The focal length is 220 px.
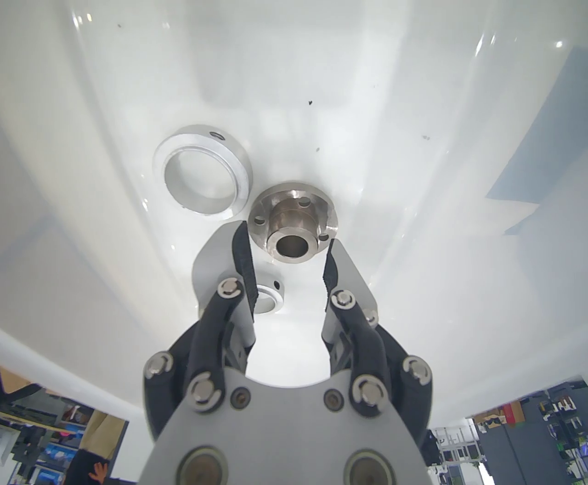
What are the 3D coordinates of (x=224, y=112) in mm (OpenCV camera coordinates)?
(-29, -62, 100)

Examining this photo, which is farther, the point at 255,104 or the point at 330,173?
the point at 330,173

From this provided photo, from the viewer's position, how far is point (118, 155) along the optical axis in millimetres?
117

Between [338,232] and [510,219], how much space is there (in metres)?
0.117

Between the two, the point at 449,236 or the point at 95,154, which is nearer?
the point at 95,154

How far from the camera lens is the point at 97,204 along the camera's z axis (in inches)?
5.51

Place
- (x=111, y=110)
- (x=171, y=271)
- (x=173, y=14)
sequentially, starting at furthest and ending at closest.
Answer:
(x=171, y=271) > (x=111, y=110) > (x=173, y=14)

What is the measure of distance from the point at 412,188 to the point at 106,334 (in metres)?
0.281

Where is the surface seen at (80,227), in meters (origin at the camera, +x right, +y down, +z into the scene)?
(-0.151, -0.013, 0.154)

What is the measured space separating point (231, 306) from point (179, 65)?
0.102 meters

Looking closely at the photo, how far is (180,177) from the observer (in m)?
0.122

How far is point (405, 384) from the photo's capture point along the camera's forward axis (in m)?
0.066

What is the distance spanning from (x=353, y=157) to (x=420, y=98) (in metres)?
0.037

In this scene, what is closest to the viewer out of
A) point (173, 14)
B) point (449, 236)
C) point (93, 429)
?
point (173, 14)

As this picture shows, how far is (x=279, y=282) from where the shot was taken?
18.7 centimetres

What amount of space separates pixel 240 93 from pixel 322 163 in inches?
2.00

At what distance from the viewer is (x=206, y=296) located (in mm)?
95

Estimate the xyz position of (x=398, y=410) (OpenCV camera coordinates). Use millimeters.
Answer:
(33, 49, 62)

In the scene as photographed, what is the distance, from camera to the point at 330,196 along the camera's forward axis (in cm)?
12.9

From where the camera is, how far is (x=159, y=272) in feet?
0.615

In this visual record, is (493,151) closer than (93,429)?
Yes

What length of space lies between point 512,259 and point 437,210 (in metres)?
0.105

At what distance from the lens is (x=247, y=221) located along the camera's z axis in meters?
0.133
